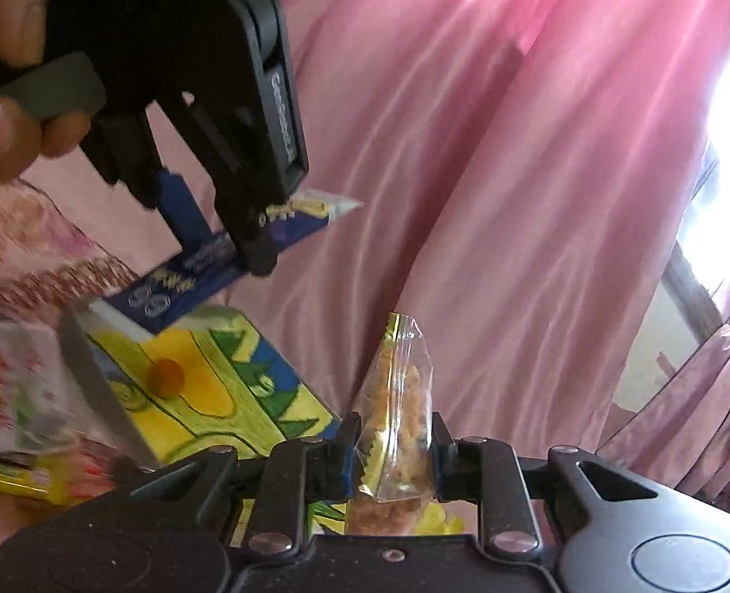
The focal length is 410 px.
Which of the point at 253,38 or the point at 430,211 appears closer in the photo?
the point at 253,38

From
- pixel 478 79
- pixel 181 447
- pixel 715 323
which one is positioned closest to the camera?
pixel 181 447

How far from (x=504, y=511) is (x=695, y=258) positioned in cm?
90.9

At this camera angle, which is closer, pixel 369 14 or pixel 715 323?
pixel 369 14

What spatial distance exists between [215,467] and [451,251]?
0.433 metres

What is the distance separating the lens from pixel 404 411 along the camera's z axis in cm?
11.6

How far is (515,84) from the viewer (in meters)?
0.476

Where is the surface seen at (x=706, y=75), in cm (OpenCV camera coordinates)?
(55.1, -38.3, 44.0)

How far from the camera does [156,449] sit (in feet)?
0.866

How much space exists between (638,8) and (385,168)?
0.504 m

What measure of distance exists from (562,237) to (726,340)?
501 mm

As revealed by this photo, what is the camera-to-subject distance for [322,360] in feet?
1.786

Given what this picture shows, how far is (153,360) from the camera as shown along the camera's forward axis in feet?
1.134

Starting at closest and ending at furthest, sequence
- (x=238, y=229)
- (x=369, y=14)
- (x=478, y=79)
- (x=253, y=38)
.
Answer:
(x=253, y=38) < (x=238, y=229) < (x=369, y=14) < (x=478, y=79)

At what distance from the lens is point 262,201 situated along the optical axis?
0.479 feet

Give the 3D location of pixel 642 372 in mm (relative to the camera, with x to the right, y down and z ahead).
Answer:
(518, 136, 647)

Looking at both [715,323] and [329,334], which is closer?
[329,334]

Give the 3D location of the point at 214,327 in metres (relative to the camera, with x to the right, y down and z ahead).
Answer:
(-0.178, 0.035, 0.469)

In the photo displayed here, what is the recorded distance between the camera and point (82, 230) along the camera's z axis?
0.383 m

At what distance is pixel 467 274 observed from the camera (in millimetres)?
487

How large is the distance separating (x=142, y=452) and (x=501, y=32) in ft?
2.254

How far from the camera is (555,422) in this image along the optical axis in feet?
1.642

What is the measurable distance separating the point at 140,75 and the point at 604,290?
55.9 cm
